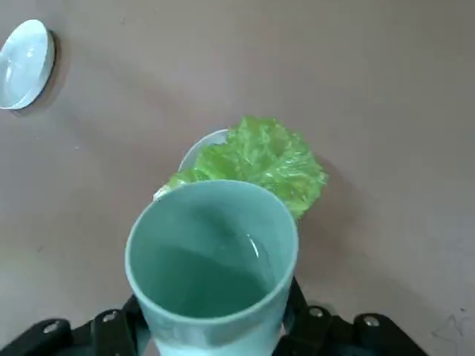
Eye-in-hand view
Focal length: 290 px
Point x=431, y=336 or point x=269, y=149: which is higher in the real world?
point x=269, y=149
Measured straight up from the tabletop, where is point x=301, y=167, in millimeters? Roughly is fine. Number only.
62
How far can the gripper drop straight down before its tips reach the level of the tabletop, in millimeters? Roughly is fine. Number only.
146
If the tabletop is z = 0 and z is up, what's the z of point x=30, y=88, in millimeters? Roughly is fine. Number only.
17
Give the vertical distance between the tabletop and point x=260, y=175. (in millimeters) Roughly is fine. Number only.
56
